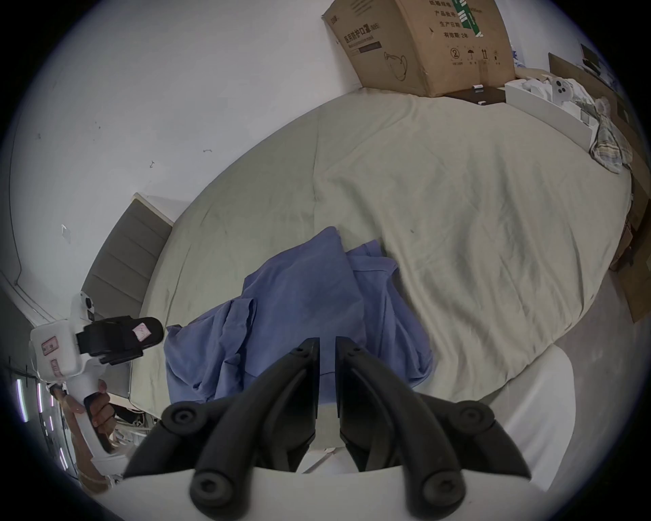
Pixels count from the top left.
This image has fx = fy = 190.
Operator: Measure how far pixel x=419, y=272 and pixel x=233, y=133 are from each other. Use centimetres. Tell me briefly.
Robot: distance from pixel x=419, y=272 to pixel x=233, y=133 is roughly 113.6 centimetres
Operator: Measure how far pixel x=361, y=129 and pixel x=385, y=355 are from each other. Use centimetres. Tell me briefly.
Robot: distance from pixel x=361, y=129 to pixel x=385, y=355 is roughly 49.2 centimetres
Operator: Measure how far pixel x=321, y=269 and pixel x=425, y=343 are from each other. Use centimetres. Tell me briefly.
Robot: distance from pixel x=321, y=269 to pixel x=425, y=343 is roughly 13.9 centimetres
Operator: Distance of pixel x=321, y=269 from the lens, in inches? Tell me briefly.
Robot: Seen from the camera, pixel x=321, y=269 lies at a depth of 9.0 inches.
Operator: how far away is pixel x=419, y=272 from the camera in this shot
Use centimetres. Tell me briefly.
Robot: Along the camera's viewing axis, pixel x=419, y=272 is 18.1 centimetres out.
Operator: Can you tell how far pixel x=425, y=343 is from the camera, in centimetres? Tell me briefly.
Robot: Pixel x=425, y=343 sits 14.2 centimetres from the camera.
